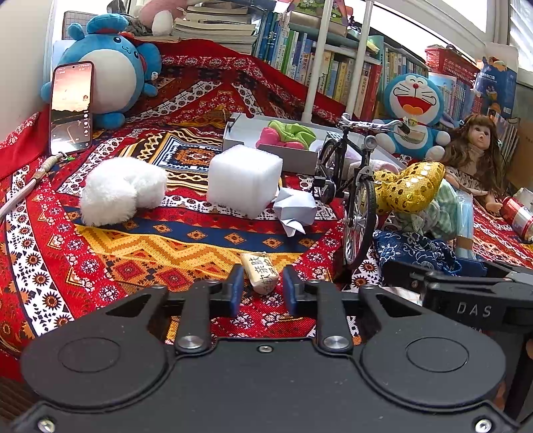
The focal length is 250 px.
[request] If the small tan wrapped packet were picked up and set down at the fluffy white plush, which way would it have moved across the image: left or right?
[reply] left
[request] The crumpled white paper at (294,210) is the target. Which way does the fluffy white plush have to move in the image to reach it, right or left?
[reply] right
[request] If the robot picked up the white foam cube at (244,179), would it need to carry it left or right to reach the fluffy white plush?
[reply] left
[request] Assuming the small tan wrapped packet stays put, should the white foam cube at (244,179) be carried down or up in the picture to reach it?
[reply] down
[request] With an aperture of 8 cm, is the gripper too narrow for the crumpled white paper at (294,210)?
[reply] no
